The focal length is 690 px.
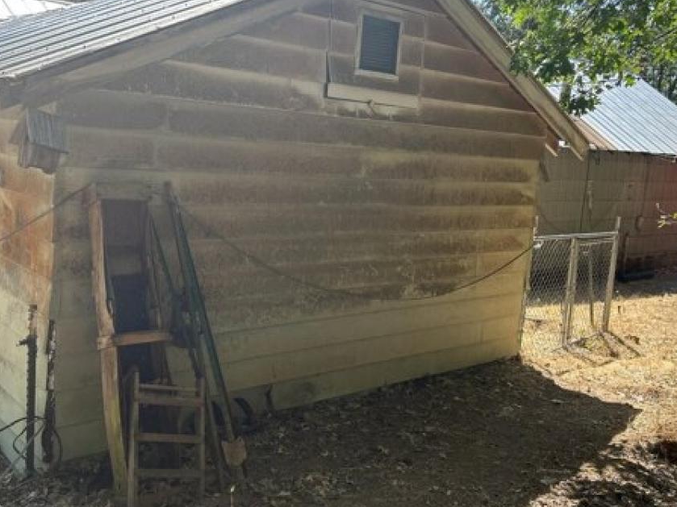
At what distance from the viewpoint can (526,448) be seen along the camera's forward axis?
6346 mm

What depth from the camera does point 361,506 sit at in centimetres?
502

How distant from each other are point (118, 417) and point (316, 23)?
147 inches

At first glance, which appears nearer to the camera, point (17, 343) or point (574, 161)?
point (17, 343)

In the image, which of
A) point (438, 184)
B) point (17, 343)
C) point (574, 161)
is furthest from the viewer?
point (574, 161)

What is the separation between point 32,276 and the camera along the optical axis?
5.04 metres

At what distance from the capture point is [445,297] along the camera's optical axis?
7.84m

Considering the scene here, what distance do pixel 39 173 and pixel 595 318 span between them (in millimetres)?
9577

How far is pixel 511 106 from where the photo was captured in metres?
8.05

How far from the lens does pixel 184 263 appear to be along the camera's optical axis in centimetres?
520

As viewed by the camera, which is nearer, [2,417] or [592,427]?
[2,417]

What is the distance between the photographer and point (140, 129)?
5.13m

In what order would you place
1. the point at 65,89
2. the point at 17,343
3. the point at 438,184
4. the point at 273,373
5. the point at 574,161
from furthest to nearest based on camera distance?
1. the point at 574,161
2. the point at 438,184
3. the point at 273,373
4. the point at 17,343
5. the point at 65,89

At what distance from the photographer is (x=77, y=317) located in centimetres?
494

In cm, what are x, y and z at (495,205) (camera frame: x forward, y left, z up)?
(819, -186, 57)

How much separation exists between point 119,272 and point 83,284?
0.87 feet

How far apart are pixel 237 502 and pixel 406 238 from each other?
341 cm

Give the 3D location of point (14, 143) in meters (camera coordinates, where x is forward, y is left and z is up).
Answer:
(4.61, 2.18, 0.75)

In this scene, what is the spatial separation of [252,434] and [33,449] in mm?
1786

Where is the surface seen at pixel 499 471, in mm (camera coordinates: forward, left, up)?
(5805, -1353, -1834)

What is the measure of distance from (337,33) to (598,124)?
39.9 feet

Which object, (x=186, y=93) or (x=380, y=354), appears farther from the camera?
(x=380, y=354)

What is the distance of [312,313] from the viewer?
658cm
